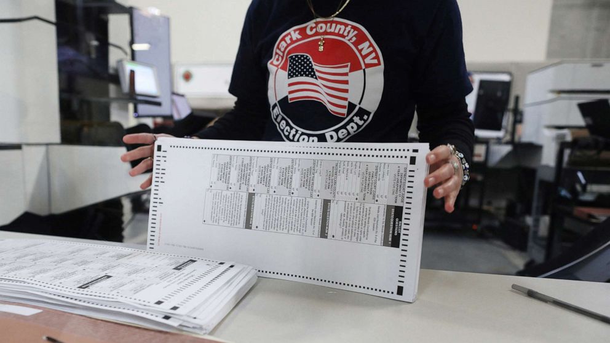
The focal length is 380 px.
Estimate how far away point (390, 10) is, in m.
0.685
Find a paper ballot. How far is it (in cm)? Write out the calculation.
Position in the image: (295, 209)
Edge pixels: (152, 190), (420, 227)
Apparent size = √((420 − 152)² + (227 − 190)²) = 271 px
True size ≈ 38.9 cm
Depth = focal length × true size ÷ apparent size = 380 × 38.9 ÷ 271 = 54.5 cm
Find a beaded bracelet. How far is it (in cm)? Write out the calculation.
Position in the image: (462, 163)
Edge pixels: (451, 144), (467, 181)
Apparent size = √((467 − 451)² + (181 − 144)²) = 40 px
True size ≈ 5.9 cm
Depth = focal length × true size ÷ apparent size = 380 × 5.9 ÷ 40 = 56.0 cm
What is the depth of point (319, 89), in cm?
73.3
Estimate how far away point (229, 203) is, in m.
0.578
